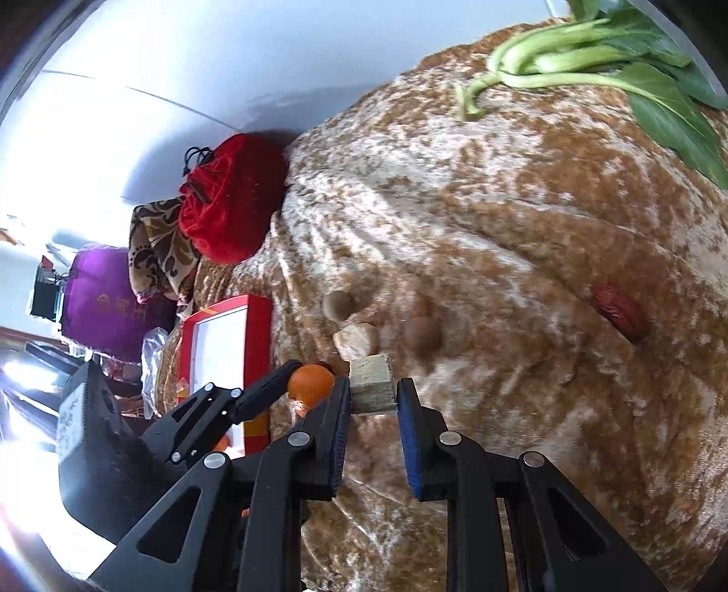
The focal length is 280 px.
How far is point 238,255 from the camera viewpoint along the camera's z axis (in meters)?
0.314

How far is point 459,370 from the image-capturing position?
0.488 feet

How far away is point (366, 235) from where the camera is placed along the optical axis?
8.06 inches

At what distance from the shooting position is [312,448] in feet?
0.242

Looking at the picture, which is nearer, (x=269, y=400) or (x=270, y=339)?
(x=269, y=400)

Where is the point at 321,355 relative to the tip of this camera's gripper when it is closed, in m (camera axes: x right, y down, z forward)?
(-0.040, 0.000, 0.091)

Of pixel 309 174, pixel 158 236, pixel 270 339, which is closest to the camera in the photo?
pixel 309 174

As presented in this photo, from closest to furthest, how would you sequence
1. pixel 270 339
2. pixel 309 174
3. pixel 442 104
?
pixel 442 104
pixel 309 174
pixel 270 339

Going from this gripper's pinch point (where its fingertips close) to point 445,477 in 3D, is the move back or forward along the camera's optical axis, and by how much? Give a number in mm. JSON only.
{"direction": "back", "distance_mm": 66}

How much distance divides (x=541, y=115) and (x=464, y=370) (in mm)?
172

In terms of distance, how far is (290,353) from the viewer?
0.241 m

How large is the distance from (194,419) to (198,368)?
0.301m

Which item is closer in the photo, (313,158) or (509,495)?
(509,495)

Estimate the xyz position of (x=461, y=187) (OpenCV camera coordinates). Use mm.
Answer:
(56, -76, 154)

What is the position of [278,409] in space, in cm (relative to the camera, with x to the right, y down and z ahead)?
(-8.8, 9.4, 24.5)

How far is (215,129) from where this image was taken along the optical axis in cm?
28.5

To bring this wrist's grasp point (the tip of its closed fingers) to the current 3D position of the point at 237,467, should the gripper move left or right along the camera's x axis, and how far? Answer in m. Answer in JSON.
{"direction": "left", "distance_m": 0.040}

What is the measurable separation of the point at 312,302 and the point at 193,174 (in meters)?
0.230

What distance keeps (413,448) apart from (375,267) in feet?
0.461

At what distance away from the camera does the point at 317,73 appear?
213mm

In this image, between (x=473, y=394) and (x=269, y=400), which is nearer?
(x=473, y=394)

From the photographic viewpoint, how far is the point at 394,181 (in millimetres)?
190

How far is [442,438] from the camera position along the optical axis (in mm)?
76

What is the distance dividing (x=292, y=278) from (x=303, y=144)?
18.5cm

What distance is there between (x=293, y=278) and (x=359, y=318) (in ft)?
0.260

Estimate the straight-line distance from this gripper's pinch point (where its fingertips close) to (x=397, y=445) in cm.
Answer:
6.4

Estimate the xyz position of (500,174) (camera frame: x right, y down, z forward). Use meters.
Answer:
(0.077, -0.081, 0.139)
